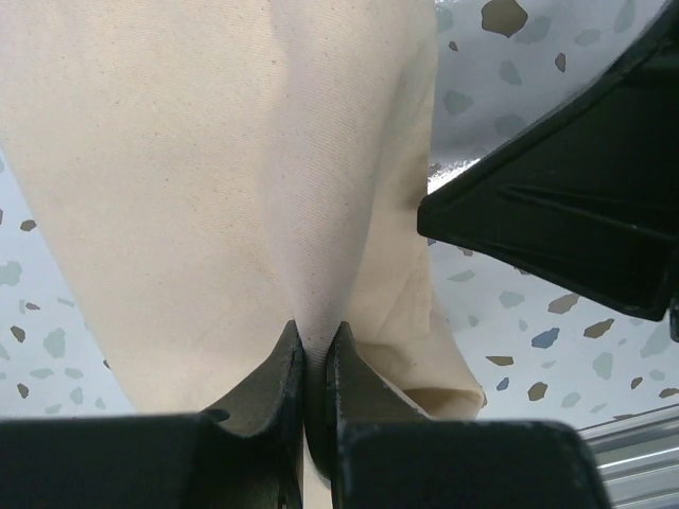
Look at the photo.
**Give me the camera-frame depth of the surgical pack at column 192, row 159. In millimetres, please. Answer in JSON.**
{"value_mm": 207}

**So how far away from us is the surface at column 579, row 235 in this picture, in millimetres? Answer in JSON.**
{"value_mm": 120}

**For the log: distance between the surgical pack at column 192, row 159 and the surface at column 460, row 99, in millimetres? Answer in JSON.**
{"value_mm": 137}

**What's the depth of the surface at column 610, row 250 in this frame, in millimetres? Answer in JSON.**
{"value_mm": 116}

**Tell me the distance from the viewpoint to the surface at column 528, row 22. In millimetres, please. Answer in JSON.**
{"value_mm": 190}

